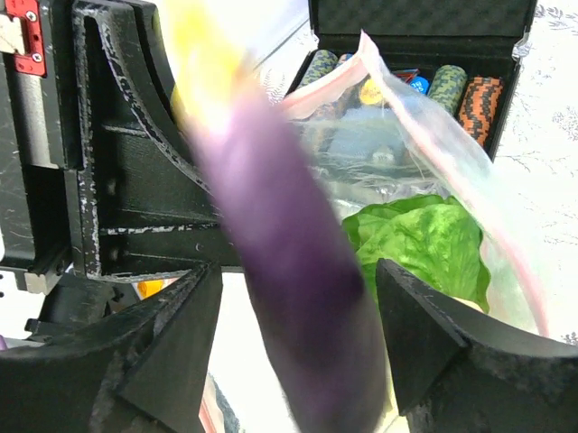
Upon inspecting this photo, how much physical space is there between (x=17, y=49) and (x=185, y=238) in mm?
84

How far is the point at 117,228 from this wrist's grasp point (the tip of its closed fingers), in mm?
70

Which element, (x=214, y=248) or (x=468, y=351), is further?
(x=214, y=248)

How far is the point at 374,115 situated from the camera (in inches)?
20.23

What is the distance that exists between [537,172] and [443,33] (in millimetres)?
223

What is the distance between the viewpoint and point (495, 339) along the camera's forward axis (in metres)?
0.072

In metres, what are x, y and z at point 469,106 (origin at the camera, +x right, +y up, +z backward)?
(0.211, 0.128, -0.450)

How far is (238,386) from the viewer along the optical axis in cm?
44.6

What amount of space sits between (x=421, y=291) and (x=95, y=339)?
0.262 ft

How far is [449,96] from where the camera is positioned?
0.467m

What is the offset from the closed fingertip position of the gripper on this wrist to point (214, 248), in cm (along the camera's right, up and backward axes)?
(-3.5, 0.6, -1.7)

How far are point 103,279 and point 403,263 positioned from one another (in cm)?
16.5

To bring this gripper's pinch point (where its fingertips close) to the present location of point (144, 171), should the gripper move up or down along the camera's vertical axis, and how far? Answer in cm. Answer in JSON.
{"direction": "up", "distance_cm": 3.7}

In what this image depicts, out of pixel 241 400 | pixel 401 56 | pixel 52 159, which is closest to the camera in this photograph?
pixel 52 159

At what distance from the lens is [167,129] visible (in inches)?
5.40

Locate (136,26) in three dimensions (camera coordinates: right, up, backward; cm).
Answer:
(-4.9, 6.1, -12.7)

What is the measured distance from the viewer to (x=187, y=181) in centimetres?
15.1

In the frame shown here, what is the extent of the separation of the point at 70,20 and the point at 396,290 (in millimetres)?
124

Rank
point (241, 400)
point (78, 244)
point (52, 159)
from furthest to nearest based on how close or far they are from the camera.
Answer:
point (241, 400), point (78, 244), point (52, 159)

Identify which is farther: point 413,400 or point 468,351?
point 413,400

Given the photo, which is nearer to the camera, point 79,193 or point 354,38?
point 79,193

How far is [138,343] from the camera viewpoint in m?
0.078

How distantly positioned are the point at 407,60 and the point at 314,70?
13.1cm

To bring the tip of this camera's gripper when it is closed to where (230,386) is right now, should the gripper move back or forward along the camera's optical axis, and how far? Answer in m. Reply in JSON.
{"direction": "forward", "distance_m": 0.300}

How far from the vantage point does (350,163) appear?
49.2 cm

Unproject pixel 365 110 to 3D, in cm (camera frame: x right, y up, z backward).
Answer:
(10.3, 14.3, -52.4)

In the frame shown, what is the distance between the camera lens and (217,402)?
0.446 m
